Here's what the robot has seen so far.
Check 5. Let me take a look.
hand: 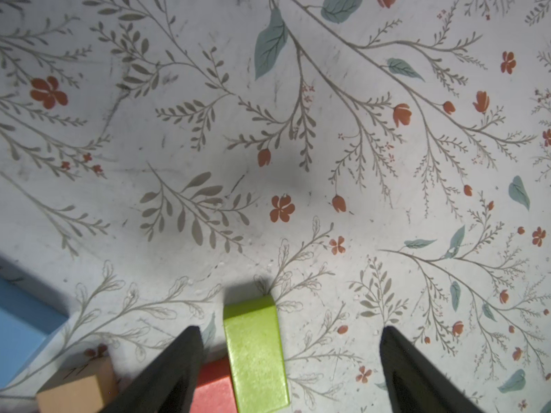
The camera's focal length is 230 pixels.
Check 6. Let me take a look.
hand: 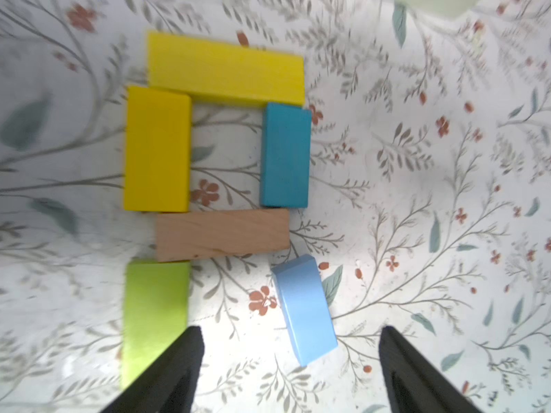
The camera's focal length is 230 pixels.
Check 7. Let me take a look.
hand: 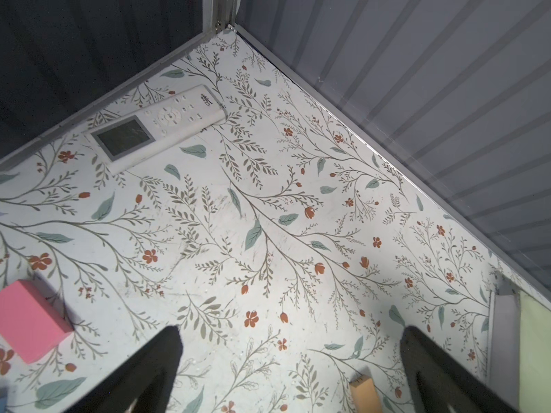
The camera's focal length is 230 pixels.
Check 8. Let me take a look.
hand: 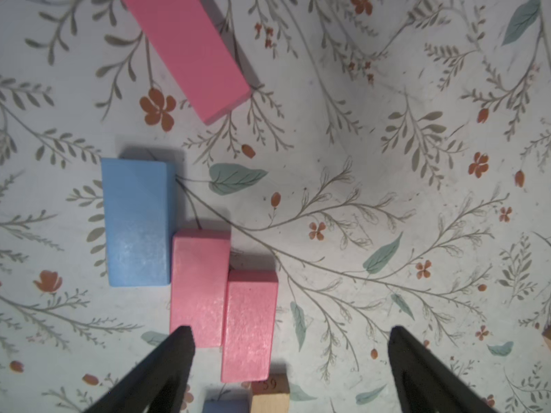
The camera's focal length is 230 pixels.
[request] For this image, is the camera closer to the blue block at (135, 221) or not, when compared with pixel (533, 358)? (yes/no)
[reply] Yes
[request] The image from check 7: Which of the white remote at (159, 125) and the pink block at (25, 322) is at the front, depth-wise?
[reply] The pink block, I think.
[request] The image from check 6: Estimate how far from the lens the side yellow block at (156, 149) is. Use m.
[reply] It's 0.125 m away.
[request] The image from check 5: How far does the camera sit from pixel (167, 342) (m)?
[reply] About 0.137 m.
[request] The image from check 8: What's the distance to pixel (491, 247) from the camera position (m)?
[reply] I'd estimate 0.166 m.
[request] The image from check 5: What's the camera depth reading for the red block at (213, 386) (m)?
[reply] It's roughly 0.130 m from the lens.
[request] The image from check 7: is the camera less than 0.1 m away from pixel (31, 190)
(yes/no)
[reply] No
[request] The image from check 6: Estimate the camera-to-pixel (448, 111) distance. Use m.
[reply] 0.200 m or so.
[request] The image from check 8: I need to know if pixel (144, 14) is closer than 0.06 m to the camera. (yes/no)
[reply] No
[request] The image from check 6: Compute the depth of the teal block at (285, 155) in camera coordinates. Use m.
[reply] 0.144 m or so.
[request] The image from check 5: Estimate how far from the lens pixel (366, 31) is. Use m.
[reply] 0.148 m from the camera.
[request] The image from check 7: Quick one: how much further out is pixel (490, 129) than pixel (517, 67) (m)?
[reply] The gap is 0.060 m.
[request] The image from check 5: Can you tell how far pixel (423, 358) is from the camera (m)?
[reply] Approximately 0.073 m.
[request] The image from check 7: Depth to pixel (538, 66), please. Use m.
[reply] Looks like 0.258 m.
